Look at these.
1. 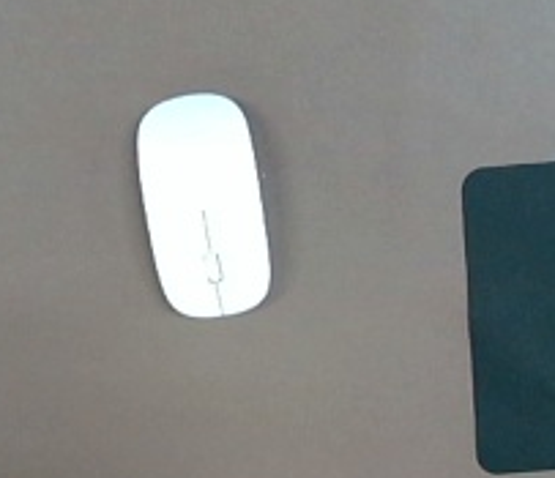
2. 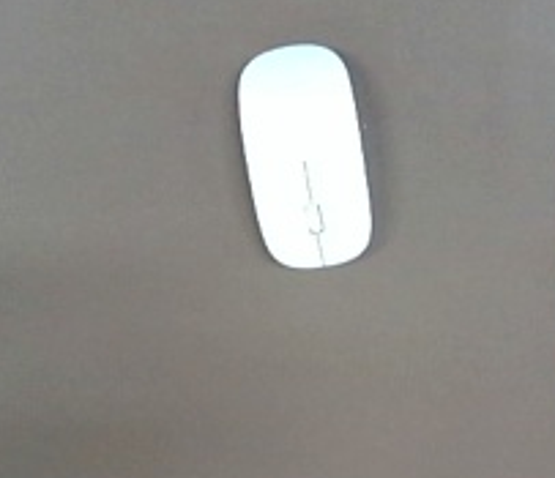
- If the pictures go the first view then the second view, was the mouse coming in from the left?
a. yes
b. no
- a. yes
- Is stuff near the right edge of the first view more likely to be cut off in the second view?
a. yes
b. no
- a. yes
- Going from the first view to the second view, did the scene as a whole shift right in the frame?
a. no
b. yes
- b. yes
